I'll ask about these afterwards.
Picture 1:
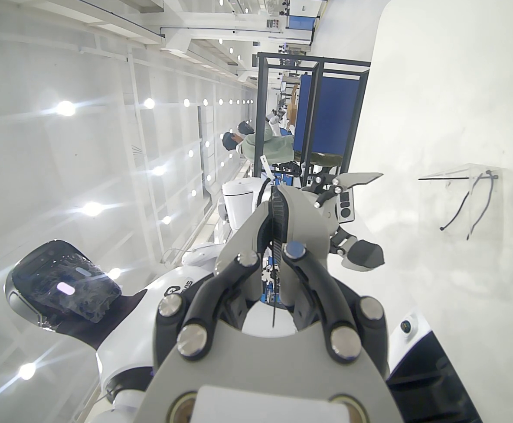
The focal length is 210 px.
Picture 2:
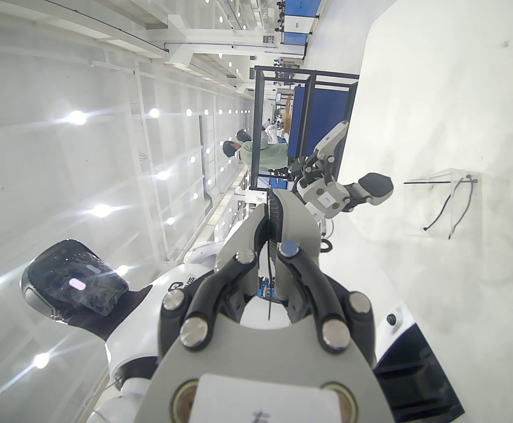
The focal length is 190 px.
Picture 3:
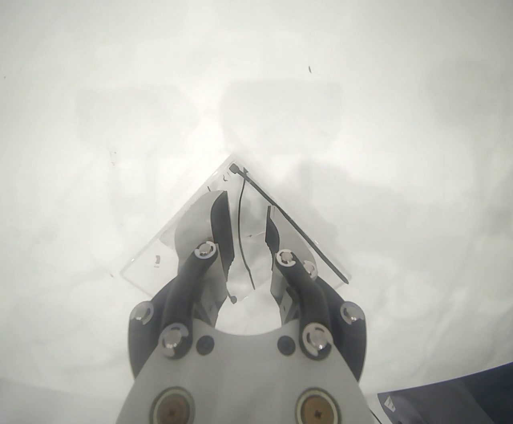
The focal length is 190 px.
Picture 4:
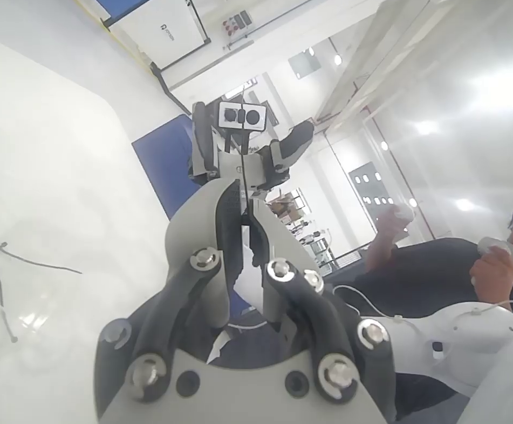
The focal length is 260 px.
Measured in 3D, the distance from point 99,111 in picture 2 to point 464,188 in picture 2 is 437.4 cm.
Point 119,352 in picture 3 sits 19.1 cm from the camera.
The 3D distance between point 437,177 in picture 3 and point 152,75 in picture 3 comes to 20.1 cm.
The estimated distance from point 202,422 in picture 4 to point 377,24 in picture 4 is 603.9 cm.
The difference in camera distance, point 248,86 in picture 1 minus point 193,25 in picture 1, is 245.4 cm.
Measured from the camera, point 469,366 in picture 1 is 23.1 cm away.
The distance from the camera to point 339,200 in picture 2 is 27.3 cm.
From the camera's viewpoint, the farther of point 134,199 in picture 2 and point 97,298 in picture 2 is point 134,199 in picture 2.
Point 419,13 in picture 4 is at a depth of 399.7 cm.
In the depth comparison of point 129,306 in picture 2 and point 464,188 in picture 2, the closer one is point 464,188 in picture 2.
